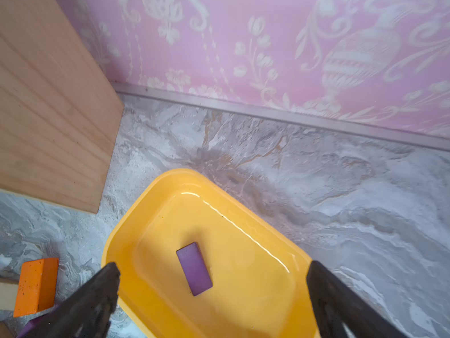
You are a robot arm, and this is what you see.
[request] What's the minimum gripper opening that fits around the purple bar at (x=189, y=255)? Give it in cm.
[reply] 3.0
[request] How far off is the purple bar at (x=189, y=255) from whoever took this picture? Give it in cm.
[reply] 26.1
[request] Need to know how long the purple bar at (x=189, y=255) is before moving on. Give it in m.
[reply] 0.062
